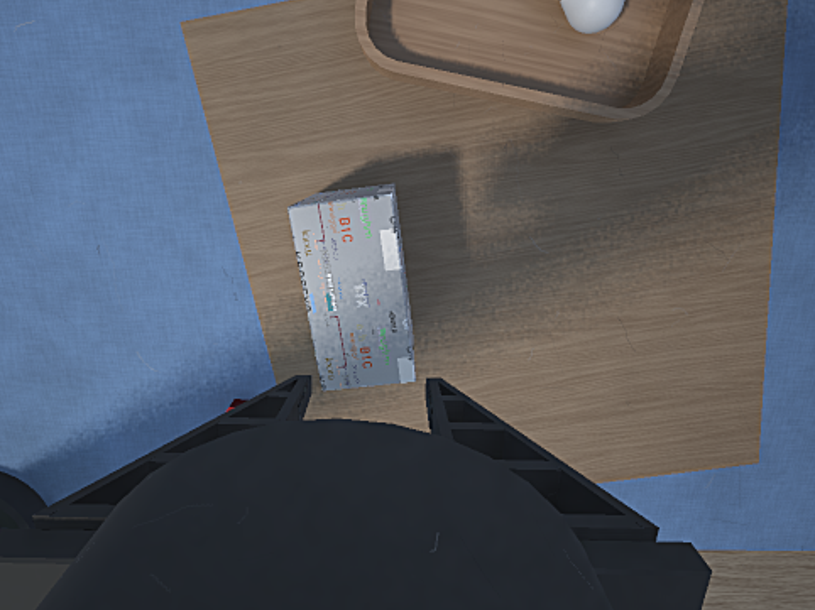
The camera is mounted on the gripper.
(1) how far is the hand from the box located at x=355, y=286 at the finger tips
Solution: 7.4 cm
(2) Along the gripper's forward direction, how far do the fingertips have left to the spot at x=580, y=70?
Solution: 13.6 cm
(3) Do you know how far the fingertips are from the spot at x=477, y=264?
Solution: 15.1 cm
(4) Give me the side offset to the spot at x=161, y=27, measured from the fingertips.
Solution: 11.8 cm left
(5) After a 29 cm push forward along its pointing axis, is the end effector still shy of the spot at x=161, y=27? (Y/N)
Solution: N
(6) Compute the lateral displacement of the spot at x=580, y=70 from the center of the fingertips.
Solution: 10.9 cm right
